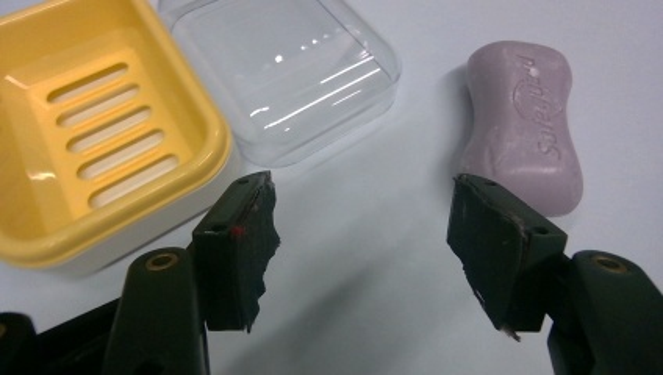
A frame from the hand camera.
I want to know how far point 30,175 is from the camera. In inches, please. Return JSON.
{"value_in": 5.9}
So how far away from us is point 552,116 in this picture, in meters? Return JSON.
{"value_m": 0.146}
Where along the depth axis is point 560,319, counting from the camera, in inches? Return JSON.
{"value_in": 2.6}
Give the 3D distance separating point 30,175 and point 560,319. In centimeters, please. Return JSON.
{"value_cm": 20.0}
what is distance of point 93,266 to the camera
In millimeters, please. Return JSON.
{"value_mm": 136}
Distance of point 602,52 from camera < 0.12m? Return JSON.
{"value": false}
